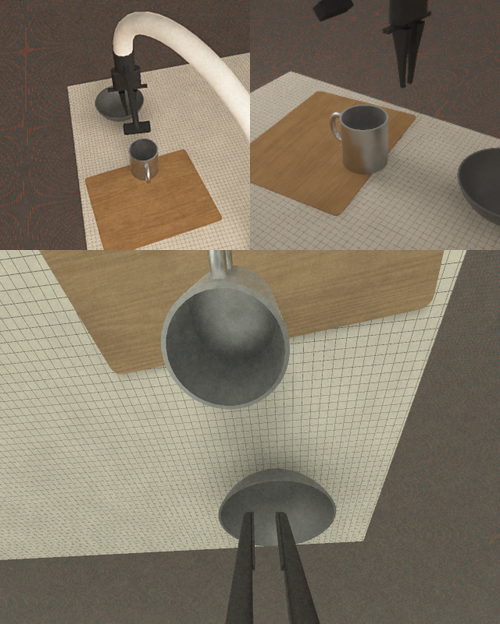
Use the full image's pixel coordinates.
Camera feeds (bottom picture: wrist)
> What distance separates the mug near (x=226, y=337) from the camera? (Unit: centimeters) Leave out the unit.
23.2
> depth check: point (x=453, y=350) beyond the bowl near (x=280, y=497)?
yes
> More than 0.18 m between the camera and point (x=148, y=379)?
yes
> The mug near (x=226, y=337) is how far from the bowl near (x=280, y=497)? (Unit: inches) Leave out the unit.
10.0
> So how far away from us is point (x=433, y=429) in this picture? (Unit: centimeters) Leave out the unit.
126.3
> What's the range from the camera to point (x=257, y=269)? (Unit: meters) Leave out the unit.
0.202
